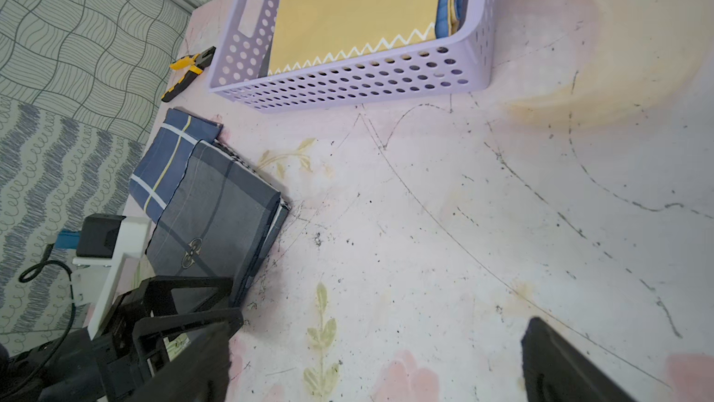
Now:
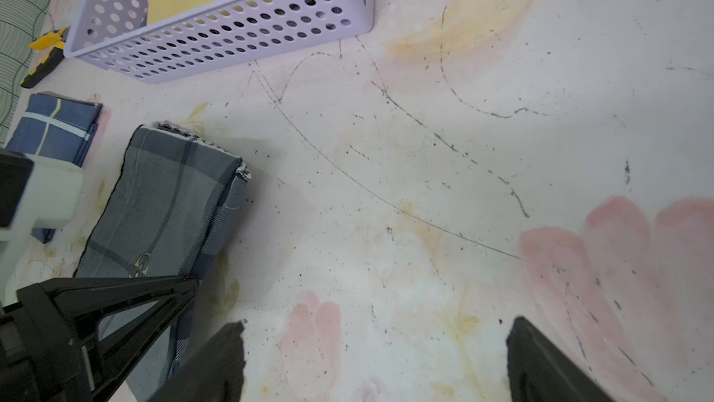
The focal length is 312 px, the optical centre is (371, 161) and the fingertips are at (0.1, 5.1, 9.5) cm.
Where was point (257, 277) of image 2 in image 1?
[354, 321]
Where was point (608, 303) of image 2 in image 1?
out of view
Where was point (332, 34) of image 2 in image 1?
[445, 90]
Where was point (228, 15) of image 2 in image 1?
[349, 71]
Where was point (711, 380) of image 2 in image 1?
out of view
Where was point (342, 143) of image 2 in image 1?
[448, 203]
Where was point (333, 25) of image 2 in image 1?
[448, 83]
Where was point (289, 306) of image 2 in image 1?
[384, 360]
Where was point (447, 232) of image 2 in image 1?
[570, 328]
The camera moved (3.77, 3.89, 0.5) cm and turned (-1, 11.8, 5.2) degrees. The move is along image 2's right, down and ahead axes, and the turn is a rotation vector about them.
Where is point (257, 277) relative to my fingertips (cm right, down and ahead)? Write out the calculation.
Same point in image 1: (354, 321)
Lens distortion: small
Without the rotation = (354, 321) rotated by (1, -11.8, -5.2) degrees = (303, 322)
Shift in x = 303 − 257 = 46 px
Pixels from centre = 303 − 371 = -68 px
Depth = (focal length × move right − pixels from centre × move ahead) / shift = (312 × 3.77 − (-68) × 0.5) / 46 = (1176.24 − (-34)) / 46 = 1210.24 / 46 = 26.3 cm
Right of the camera ≈ -9.7 cm
Down from the camera ≈ 9.1 cm
Offset = (right, down, depth) − fingertips = (-9.7, 9.1, 26.3) − (0.1, 5.1, 9.5) = (-9.8, 4.0, 16.8) cm
Would the fingertips close on that exact spot? no
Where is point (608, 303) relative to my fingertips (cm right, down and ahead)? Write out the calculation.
Same point in image 1: out of view, so can't triangulate
Depth by eye ≈ 17.0 cm
Right of the camera ≈ 13.0 cm
Down from the camera ≈ 7.3 cm
Offset = (right, down, depth) − fingertips = (13.0, 7.3, 17.0) − (0.1, 5.1, 9.5) = (12.9, 2.2, 7.5) cm
Would the fingertips close on that exact spot? no
